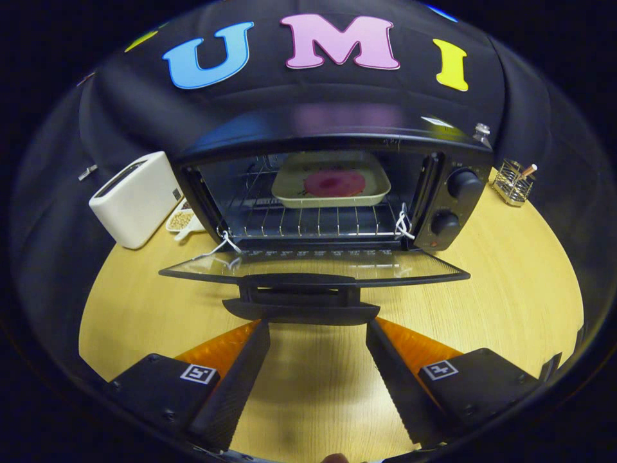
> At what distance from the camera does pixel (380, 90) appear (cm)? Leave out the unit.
50.3
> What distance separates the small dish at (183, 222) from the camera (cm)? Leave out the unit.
38.3
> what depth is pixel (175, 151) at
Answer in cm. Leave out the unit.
62.5
